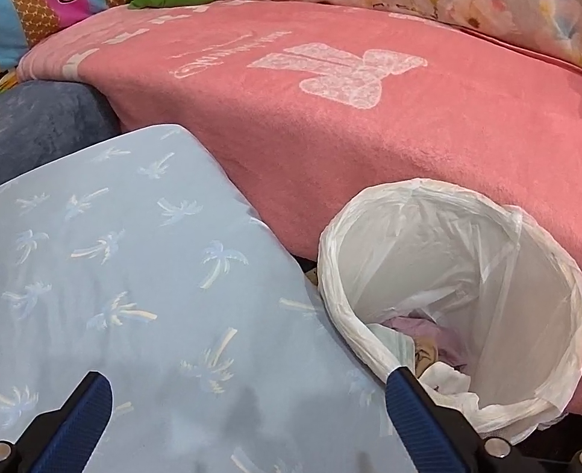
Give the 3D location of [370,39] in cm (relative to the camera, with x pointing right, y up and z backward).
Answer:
(16.3, 38.7, -64.6)

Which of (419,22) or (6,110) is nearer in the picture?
(6,110)

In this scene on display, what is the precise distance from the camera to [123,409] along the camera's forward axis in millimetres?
210

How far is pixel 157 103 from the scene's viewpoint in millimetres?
569

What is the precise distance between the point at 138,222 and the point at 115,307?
0.334 ft

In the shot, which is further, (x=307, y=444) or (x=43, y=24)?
(x=43, y=24)

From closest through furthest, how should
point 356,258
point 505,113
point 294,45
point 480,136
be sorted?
point 356,258 → point 480,136 → point 505,113 → point 294,45

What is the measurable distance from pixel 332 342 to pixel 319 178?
254mm

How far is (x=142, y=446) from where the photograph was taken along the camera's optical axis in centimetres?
19.3

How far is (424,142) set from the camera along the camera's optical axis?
0.379m

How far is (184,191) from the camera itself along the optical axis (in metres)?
0.375

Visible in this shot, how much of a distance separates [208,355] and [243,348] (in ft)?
0.081

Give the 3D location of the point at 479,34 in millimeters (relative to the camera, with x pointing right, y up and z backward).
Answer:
(503, 533, -772)

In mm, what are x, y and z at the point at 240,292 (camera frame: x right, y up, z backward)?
(-39, -43, -284)

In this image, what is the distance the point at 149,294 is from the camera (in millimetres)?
281

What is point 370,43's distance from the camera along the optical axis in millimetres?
631

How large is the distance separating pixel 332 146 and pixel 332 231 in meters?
0.163

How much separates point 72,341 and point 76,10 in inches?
43.91

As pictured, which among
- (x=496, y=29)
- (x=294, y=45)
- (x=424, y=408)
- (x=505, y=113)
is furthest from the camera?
(x=496, y=29)

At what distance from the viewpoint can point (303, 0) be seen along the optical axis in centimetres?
100.8

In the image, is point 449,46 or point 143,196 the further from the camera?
point 449,46

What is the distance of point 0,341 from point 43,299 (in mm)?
58

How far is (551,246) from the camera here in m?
0.301
